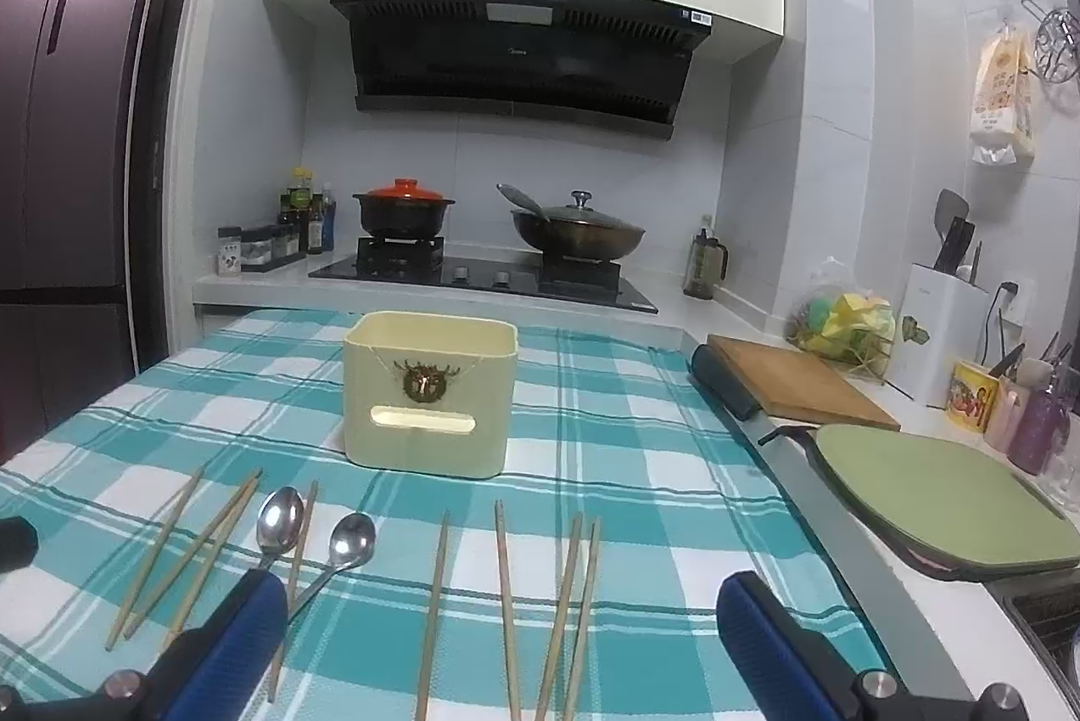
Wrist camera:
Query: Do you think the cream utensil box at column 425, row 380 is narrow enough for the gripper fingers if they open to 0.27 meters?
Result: Yes
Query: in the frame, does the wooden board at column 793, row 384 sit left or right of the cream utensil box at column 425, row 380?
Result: Right
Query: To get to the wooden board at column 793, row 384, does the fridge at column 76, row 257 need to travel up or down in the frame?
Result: Down
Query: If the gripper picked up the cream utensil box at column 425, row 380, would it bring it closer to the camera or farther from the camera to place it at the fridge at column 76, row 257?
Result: Farther
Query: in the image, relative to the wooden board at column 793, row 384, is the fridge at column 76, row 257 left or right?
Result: Left
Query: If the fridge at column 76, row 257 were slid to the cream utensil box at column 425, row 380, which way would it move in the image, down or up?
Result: Down
